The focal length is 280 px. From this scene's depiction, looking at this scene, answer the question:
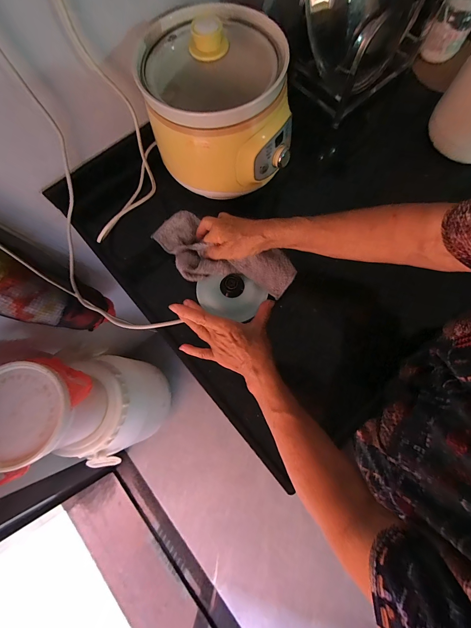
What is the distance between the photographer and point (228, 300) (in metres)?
0.429

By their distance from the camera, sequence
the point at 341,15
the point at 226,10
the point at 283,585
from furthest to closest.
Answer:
1. the point at 283,585
2. the point at 341,15
3. the point at 226,10

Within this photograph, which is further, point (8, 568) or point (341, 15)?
point (8, 568)

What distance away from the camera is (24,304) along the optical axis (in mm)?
483

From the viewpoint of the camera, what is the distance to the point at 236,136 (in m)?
0.344

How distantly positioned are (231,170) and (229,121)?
70mm

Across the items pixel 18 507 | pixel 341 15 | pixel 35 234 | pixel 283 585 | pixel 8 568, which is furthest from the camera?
pixel 8 568

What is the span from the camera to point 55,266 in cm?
55.9

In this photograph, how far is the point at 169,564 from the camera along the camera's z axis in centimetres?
106.5

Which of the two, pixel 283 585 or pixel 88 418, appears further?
pixel 283 585

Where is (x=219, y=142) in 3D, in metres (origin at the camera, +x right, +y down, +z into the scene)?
(-0.021, -0.219, 0.349)

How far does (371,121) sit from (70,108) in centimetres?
58.3

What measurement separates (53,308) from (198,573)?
1.125 meters

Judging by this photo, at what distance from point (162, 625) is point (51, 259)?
4.162 ft

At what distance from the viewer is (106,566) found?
1046 mm

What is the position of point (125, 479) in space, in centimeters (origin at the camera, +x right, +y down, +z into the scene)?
(-44.7, 67.4, 117.3)

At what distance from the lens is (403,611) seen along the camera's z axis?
0.191m

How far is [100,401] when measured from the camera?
75.5 centimetres

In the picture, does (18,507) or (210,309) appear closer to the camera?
(210,309)

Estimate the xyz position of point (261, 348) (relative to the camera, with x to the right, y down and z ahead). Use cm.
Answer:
(3.5, 4.5, 36.8)

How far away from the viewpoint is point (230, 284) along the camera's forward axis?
1.367ft

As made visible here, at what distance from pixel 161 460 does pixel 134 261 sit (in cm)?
86.2

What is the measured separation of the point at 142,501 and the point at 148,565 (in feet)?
0.647
